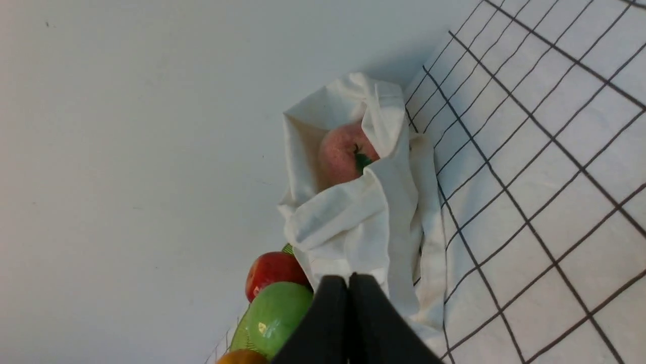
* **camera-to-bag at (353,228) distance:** 40.8 cm
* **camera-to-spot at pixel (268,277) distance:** 55.5 cm
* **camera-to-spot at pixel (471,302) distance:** 32.7 cm
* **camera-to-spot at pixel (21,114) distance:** 57.7 cm
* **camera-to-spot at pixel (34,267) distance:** 72.5 cm
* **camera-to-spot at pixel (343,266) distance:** 42.9 cm
